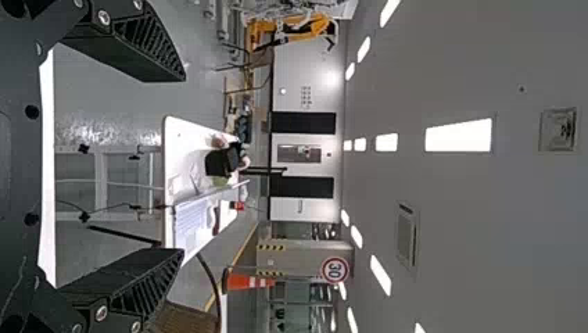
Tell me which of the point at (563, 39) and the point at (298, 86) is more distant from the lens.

point at (298, 86)

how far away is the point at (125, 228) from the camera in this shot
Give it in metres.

2.07

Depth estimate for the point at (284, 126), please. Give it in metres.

9.99

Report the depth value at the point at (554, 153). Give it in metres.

1.80

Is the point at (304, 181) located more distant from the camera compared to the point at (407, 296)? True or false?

True

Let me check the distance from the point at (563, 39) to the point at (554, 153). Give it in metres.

0.67

